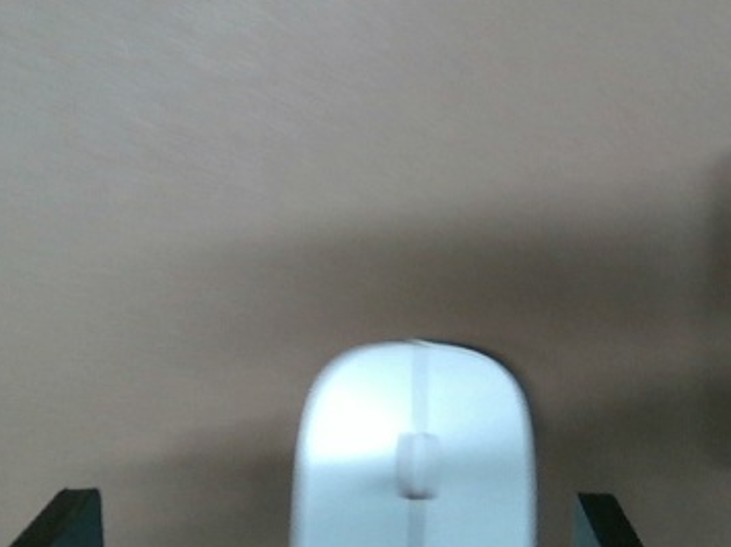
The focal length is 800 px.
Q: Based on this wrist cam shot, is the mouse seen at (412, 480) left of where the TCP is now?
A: No
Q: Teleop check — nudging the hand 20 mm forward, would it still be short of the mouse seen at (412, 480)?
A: Yes
